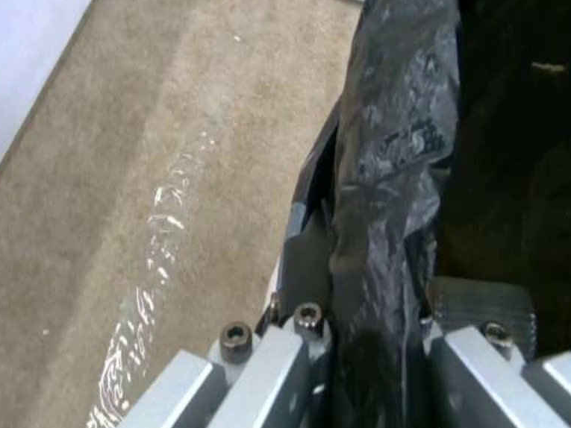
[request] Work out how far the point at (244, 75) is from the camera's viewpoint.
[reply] about 613 mm
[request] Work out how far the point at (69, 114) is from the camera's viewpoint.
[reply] about 532 mm
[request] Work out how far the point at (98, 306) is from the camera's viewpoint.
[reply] about 454 mm
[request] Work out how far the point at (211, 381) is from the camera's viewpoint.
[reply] about 79 mm
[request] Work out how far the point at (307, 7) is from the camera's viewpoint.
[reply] about 694 mm
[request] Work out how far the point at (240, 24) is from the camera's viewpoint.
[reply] about 648 mm
